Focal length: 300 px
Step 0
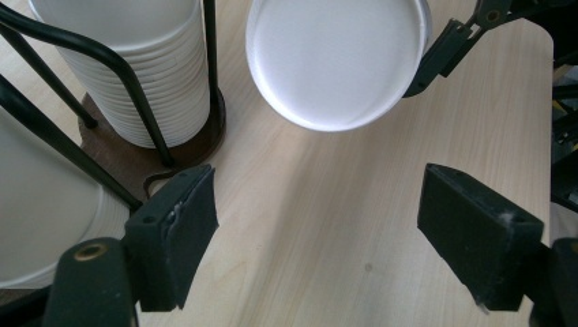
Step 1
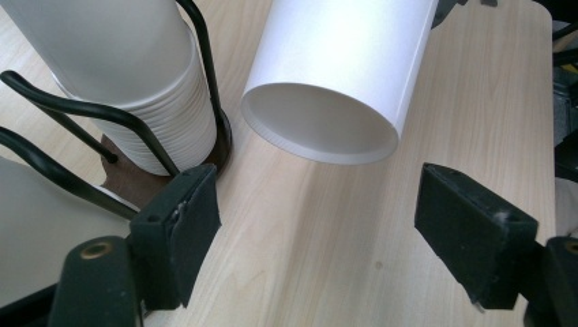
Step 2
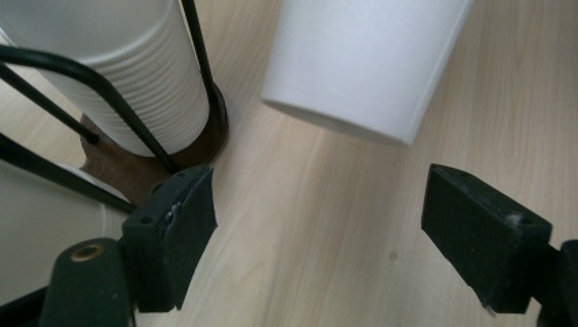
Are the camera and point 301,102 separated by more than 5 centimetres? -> yep
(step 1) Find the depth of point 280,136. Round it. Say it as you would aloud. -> eleven centimetres
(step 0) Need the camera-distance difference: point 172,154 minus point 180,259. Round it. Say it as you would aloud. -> fifteen centimetres
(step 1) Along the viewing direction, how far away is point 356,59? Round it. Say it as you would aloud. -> eight centimetres
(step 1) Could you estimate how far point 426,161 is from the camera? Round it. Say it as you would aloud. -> twenty-eight centimetres
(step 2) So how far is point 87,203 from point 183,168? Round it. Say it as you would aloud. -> eight centimetres
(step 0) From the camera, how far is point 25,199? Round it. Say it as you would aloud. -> eleven centimetres
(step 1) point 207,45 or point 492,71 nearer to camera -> point 207,45
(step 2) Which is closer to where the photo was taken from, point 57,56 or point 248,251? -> point 57,56
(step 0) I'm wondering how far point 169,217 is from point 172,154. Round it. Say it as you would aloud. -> sixteen centimetres
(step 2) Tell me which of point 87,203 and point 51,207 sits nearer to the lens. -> point 51,207
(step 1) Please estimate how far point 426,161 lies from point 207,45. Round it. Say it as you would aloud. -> twenty-two centimetres
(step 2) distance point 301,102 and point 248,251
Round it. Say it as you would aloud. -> fifteen centimetres
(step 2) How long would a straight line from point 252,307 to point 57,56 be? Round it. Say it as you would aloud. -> seventeen centimetres
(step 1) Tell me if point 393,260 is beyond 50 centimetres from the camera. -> nope
